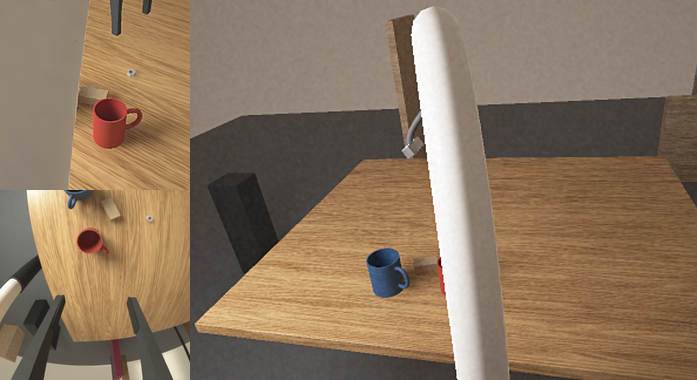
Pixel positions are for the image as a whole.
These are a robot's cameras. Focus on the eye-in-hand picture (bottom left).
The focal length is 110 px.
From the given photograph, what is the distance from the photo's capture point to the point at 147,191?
0.23 meters

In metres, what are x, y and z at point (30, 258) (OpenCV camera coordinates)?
(-0.776, -0.323, 1.111)

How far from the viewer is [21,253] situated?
1066 mm

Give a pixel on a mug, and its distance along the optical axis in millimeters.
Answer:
(91, 241), 326 millimeters

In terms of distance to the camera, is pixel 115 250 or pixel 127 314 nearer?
pixel 115 250

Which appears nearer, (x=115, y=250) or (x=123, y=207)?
(x=123, y=207)

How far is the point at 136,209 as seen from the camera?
267 mm

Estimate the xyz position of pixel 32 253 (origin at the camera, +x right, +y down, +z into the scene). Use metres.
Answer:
(-0.734, -0.370, 1.082)

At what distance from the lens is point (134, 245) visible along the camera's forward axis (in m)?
0.34

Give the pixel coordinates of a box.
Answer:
[110,208]

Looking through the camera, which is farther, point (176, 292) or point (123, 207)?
point (176, 292)

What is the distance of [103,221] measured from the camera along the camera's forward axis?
293mm

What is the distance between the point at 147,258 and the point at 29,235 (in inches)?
46.91

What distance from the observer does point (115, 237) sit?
1.059 ft

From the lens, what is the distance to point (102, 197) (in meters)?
0.25

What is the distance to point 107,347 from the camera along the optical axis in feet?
7.80

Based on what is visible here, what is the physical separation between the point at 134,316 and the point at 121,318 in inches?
19.46

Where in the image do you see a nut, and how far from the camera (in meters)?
(150, 218), 0.277 meters

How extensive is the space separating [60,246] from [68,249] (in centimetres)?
3.1

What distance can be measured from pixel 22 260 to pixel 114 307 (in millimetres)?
1255
